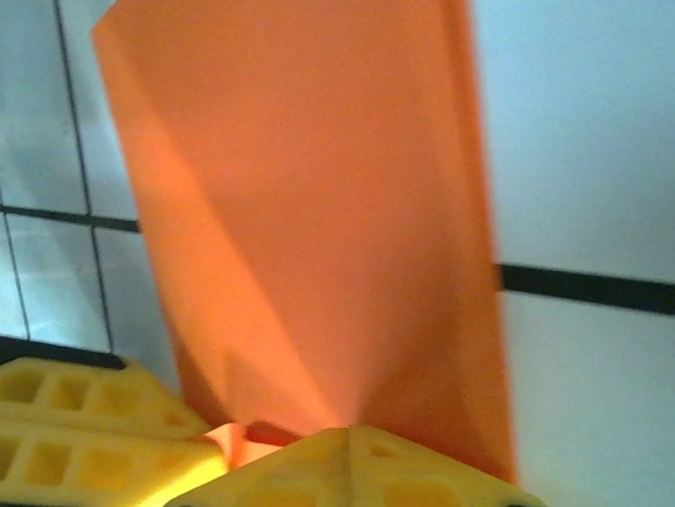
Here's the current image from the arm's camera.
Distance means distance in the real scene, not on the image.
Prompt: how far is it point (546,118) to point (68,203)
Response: 0.163 m

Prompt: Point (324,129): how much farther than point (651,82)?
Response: 0.030 m

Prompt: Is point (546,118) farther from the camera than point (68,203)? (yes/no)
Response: no

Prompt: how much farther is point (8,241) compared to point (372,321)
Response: 0.148 m

